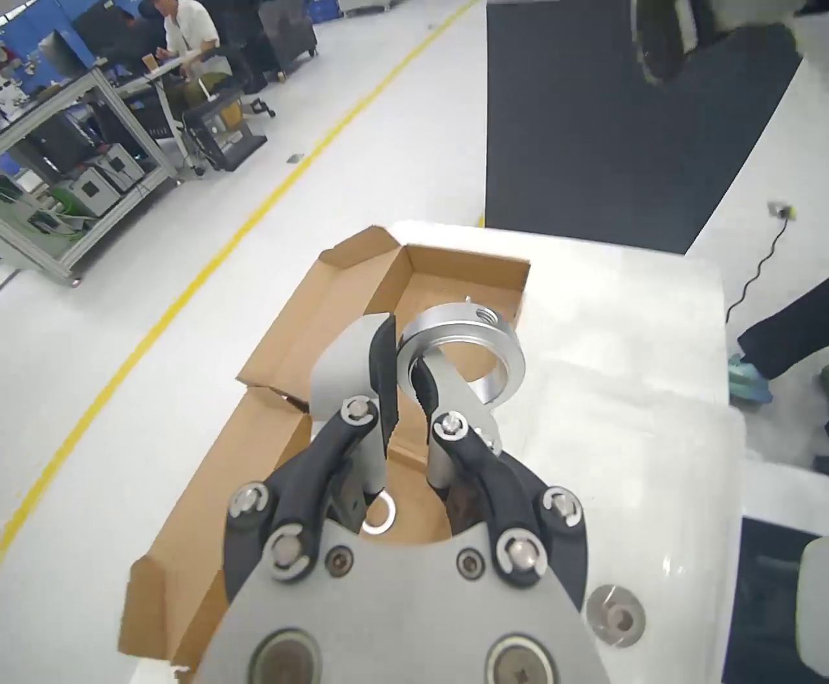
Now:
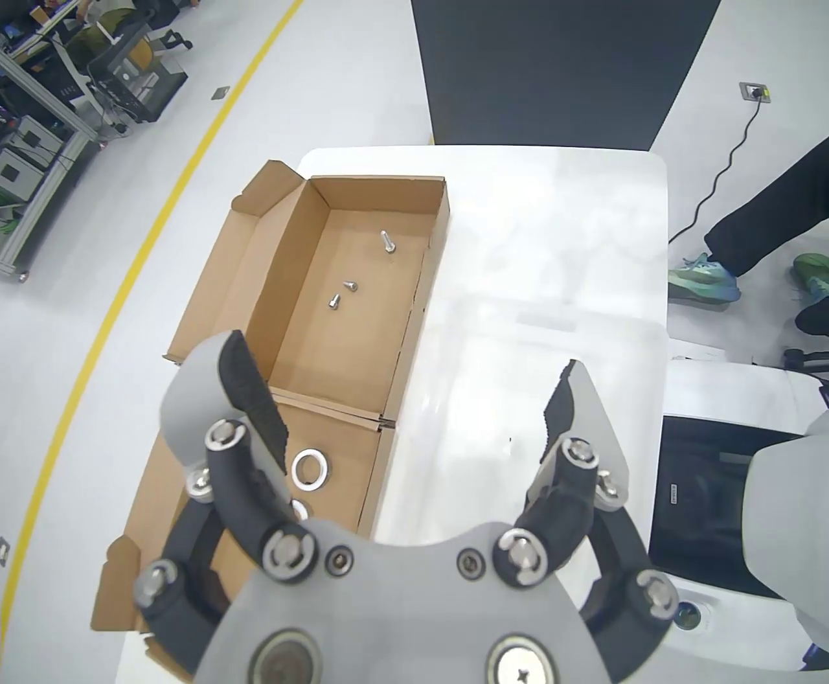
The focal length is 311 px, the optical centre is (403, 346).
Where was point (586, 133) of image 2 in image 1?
[626, 235]
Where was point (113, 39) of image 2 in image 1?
[209, 96]
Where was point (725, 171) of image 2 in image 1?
[754, 280]
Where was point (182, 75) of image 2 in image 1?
[263, 138]
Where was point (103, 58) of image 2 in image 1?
[198, 110]
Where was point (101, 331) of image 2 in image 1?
[140, 346]
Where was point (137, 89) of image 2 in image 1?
[222, 142]
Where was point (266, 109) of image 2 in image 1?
[333, 178]
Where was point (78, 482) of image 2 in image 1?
[78, 491]
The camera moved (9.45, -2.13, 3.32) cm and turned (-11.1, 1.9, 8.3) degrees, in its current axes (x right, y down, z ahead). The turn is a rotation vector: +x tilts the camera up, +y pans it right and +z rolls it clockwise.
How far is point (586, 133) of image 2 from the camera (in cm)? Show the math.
Match in image 1: (626, 235)
Lens distortion: too large to triangulate
Estimated depth ≈ 97.4 cm
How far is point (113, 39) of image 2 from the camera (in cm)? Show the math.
Match in image 1: (209, 96)
Lens distortion: too large to triangulate
Estimated depth ≈ 188.0 cm
